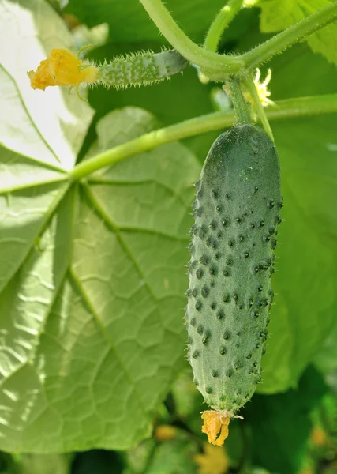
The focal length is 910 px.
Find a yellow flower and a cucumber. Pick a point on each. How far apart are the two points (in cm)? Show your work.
Yellow flower: pixel (61, 70), depth ≈ 33.7 cm
Cucumber: pixel (234, 266), depth ≈ 33.7 cm
Difference across the image ≈ 9.6 cm
Depth difference = 33.7 - 33.7 = 0.0 cm
Total distance = √(difference across the image² + depth difference²) = √(9.6² + 0.0²) = 9.6 cm
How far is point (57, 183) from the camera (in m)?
0.47
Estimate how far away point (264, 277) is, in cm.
34.1
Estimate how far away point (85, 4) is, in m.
0.48
